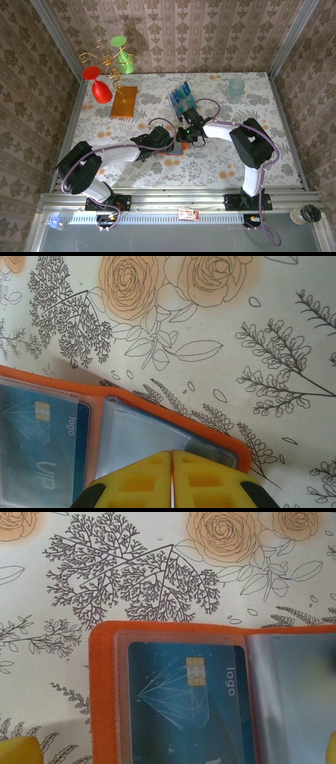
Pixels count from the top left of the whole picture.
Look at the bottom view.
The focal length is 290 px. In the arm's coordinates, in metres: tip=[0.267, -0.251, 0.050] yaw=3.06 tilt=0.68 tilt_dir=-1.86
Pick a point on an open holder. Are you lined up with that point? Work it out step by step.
Open holder: at (106, 687)
Going straight down, the gripper lands at: (180, 745)
Gap right in the picture ≈ -0.027 m
Gap up in the picture ≈ 0.021 m
Picture right, in the arm's axes = (cos(yaw), sin(yaw)) = (cos(3.06), sin(3.06)) = (-0.997, 0.082)
Picture up, in the arm's axes = (-sin(yaw), cos(yaw)) = (-0.082, -0.997)
Move = gap right × picture right + gap up × picture up = -0.027 × (-0.997, 0.082) + 0.021 × (-0.082, -0.997) = (0.025, -0.023) m
Target = tip + move = (0.267, -0.251) + (0.025, -0.023) = (0.292, -0.274) m
Distance to move = √(0.025² + (-0.023)²) = 0.034 m
Lined up (within 0.02 m)? 0.034 ≥ 0.02, so no
